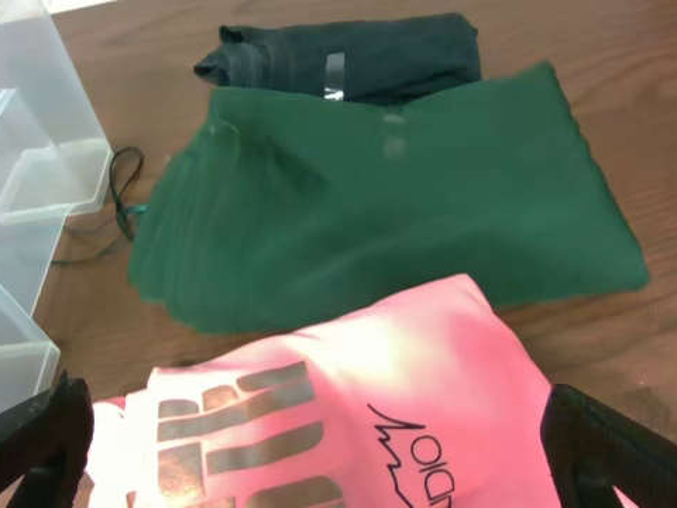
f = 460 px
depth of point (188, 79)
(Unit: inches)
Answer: The camera is 16 inches from point (188, 79).
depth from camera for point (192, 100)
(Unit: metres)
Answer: It's roughly 0.38 metres from the lens.
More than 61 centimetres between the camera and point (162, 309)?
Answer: No
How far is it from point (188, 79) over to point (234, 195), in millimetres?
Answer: That's roughly 213 millimetres.
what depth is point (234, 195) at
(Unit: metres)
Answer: 0.24 metres, roughly.
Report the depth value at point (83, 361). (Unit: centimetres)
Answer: 24 centimetres from the camera.
